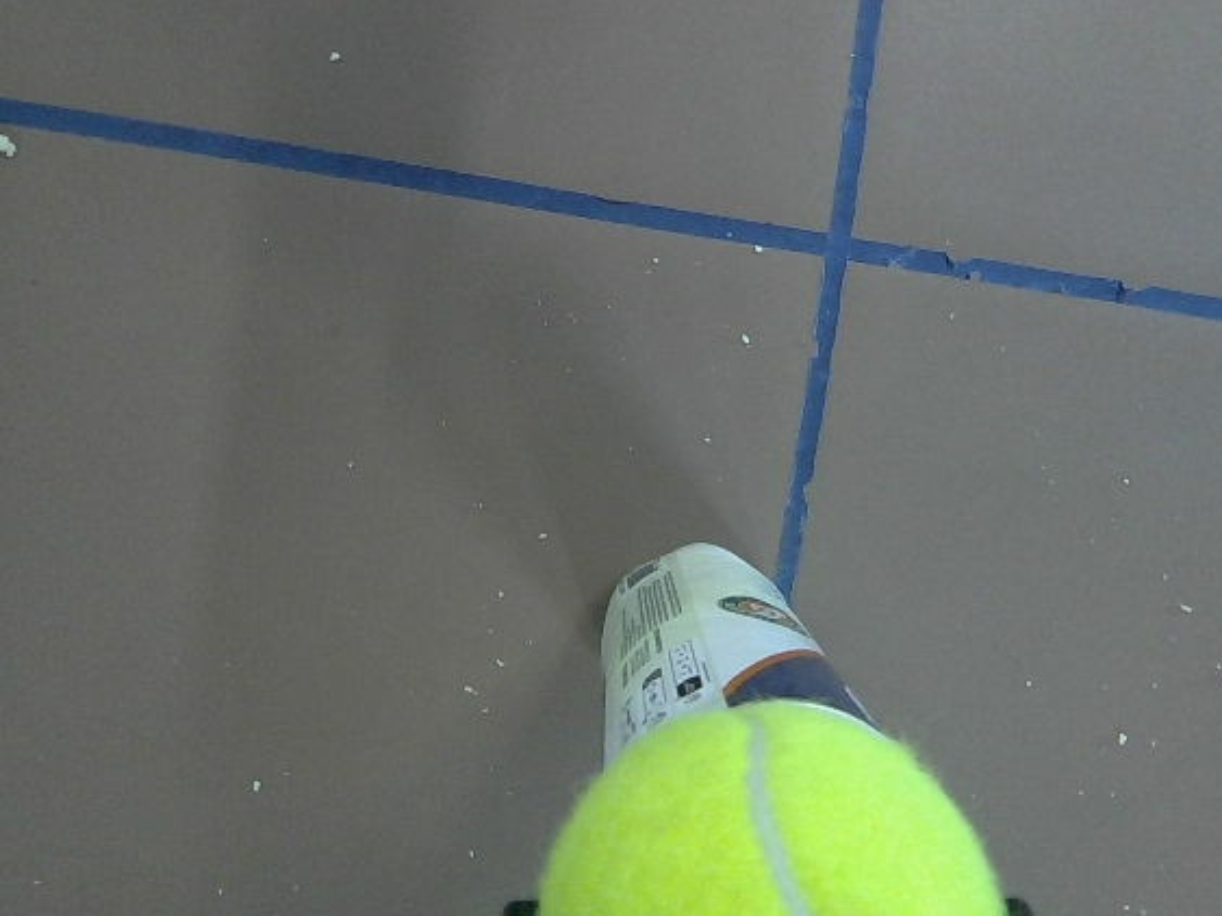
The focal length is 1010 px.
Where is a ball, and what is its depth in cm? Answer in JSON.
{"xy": [760, 808], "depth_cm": 14.6}
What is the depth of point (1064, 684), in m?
0.444
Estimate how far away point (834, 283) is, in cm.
42.6
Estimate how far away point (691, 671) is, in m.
0.251
